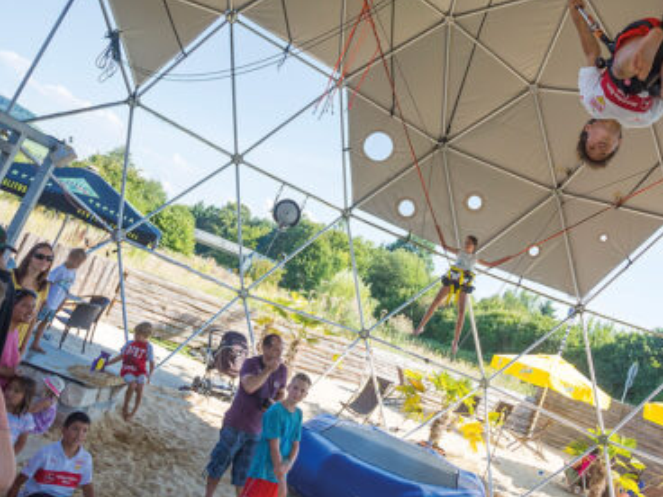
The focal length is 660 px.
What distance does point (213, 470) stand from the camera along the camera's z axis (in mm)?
6549

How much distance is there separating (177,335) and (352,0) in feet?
32.2

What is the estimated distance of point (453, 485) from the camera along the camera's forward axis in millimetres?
8492

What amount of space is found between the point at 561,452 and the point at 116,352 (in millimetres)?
12652

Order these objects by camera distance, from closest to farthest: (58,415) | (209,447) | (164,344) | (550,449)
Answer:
1. (58,415)
2. (209,447)
3. (164,344)
4. (550,449)

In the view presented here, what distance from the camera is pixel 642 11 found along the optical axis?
7.77 meters

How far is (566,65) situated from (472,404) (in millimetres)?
7778

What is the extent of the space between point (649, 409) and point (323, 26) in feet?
37.5

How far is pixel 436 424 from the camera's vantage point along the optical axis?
43.8 ft

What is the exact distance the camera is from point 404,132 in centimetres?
1082

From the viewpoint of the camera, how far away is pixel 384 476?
309 inches

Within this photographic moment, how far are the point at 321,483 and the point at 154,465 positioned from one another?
1817mm

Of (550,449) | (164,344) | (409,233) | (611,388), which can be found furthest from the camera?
(611,388)

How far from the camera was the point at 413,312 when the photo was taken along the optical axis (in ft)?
131

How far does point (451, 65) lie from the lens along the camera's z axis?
9707 mm

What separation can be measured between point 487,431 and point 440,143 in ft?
16.1

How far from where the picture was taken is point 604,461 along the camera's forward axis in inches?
431

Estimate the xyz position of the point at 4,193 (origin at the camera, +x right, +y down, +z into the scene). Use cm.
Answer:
(-1061, -195, 2421)

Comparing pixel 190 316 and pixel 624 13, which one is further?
pixel 190 316

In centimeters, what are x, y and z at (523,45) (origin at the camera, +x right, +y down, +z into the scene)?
(280, -295, 910)

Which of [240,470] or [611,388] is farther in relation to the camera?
[611,388]

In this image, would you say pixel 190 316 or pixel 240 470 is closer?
pixel 240 470

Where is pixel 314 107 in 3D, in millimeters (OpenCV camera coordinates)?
(-209, -2182, 10175)
